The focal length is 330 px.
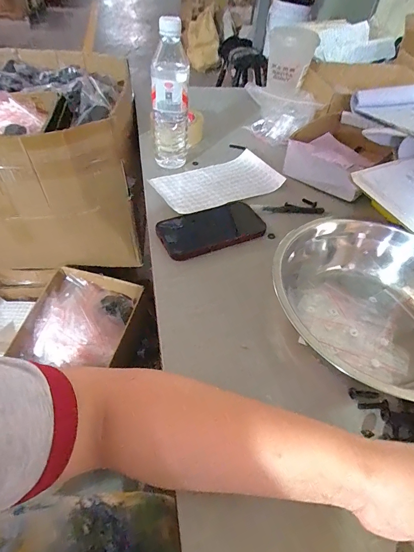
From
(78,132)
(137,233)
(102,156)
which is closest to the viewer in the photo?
(78,132)

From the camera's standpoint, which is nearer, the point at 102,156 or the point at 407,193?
the point at 407,193

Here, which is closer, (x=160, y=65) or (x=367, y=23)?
(x=160, y=65)

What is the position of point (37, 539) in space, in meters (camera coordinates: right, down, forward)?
(-0.207, 0.320, 0.398)

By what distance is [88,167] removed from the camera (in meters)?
0.66

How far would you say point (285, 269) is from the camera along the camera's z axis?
1.394ft

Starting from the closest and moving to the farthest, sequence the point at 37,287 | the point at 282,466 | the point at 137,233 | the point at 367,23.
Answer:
1. the point at 282,466
2. the point at 137,233
3. the point at 37,287
4. the point at 367,23

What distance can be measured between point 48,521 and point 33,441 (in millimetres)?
289

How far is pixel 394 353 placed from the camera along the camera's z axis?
38.5 cm

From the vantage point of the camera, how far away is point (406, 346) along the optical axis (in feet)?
1.28

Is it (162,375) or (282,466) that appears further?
(162,375)

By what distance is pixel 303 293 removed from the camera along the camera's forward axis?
430 millimetres

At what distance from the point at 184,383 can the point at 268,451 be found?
8.5 centimetres

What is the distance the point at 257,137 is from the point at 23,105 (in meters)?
0.53

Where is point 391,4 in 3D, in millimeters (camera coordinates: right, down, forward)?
(715, -1054, 1272)

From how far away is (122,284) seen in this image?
2.870 feet

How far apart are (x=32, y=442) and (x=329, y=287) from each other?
374mm

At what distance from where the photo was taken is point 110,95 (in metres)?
0.77

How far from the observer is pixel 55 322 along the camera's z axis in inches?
30.89

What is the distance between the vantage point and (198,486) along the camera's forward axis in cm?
25.3

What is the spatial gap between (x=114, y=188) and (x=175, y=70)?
0.904ft

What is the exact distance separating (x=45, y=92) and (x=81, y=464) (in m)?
0.74

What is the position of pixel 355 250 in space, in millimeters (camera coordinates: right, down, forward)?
(192, -34, 423)
